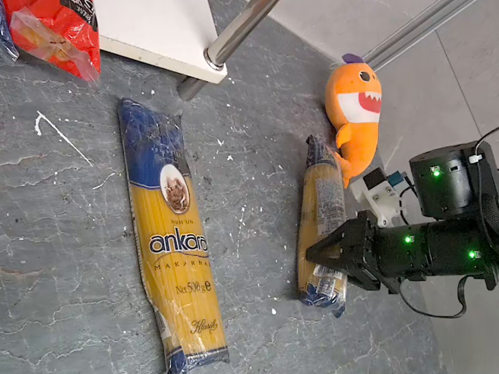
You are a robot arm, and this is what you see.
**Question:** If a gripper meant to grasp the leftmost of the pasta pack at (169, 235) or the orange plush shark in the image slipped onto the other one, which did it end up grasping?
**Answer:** the orange plush shark

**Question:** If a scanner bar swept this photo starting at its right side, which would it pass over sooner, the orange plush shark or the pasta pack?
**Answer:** the orange plush shark

